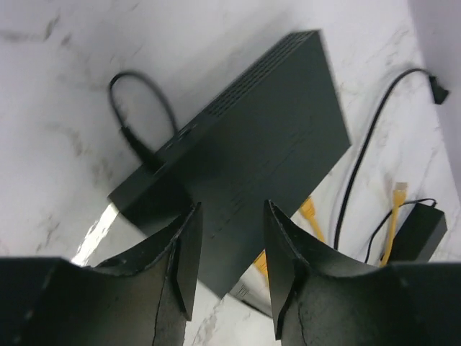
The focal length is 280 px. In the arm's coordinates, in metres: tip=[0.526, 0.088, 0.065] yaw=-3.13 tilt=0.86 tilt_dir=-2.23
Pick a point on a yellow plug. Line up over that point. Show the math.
Yellow plug: pixel (399, 197)
Going straight down, the gripper lands at: (213, 200)
Offset right in the picture ≈ 0.297 m
Offset up in the picture ≈ -0.065 m
Picture right, in the arm's axes = (cos(yaw), sin(yaw)) = (cos(-3.13), sin(-3.13)) = (-1.000, -0.012)
Picture up, in the arm's axes = (-sin(yaw), cos(yaw)) = (0.012, -1.000)
Move = offset right × picture right + offset up × picture up = 0.297 × (-1.000, -0.012) + (-0.065) × (0.012, -1.000) = (-0.298, 0.061) m
Target = tip + move = (0.526, 0.088) + (-0.298, 0.061) = (0.228, 0.149) m
Length of the move = √((-0.298)² + 0.061²) = 0.304 m
Lined up before the move (within 0.02 m)? 0.304 ≥ 0.02, so no
